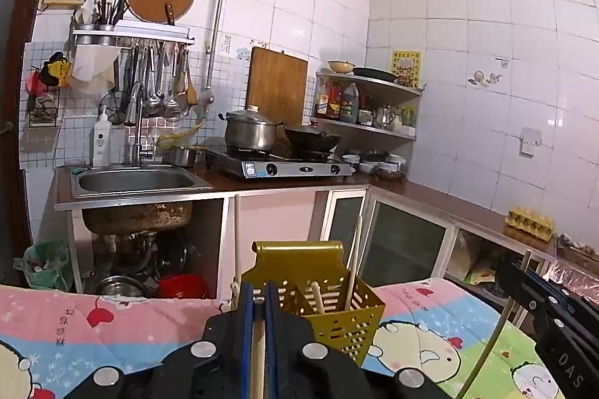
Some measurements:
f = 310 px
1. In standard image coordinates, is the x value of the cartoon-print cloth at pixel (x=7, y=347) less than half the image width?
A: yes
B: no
A
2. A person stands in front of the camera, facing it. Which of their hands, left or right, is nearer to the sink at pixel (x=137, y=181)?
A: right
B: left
A
